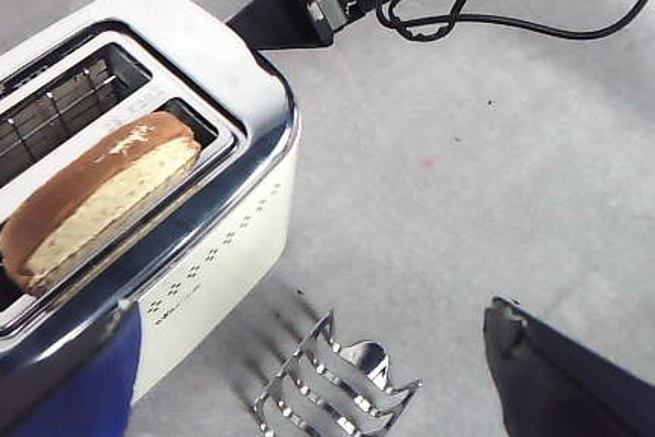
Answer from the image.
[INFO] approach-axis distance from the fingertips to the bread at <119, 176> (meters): 0.17
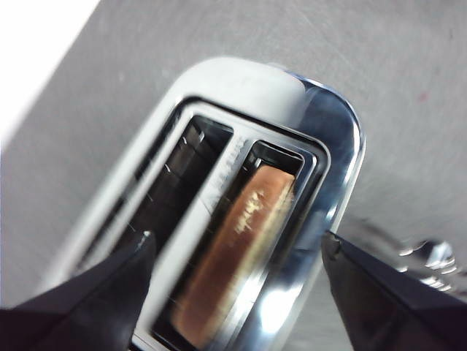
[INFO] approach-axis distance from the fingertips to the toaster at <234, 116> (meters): 0.12
